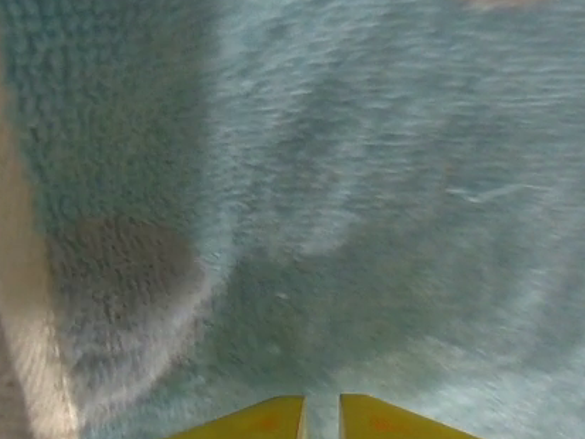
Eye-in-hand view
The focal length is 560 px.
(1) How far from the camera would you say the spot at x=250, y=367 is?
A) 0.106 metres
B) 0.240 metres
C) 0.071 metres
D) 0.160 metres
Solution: A
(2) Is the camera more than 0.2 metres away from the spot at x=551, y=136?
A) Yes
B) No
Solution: B
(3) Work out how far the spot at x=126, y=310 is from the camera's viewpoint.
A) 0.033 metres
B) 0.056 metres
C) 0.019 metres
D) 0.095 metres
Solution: D
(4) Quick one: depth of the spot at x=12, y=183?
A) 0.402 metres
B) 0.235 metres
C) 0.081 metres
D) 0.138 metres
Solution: C
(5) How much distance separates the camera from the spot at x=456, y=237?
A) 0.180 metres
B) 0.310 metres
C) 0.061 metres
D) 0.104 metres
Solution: D
